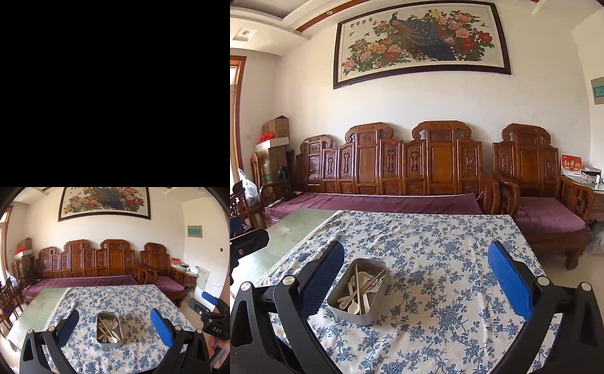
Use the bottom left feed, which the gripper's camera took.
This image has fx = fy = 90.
Estimate the real-world distance between the blue floral tablecloth seen at <129, 302> and the surface at <130, 350>. Give it in metres. Answer in a sentence.
It's about 0.395 m.

Not the pixel distance, the real one: how far is the surface at <58, 311> from the metal tin seen at <109, 329>, in metres? Tell me briefly.
approx 0.407 m

Tell me the distance between the surface at <148, 303> and the carved wooden sofa seen at <89, 262>. Give it in metres. Answer in a sentence.
They're about 1.205 m apart.

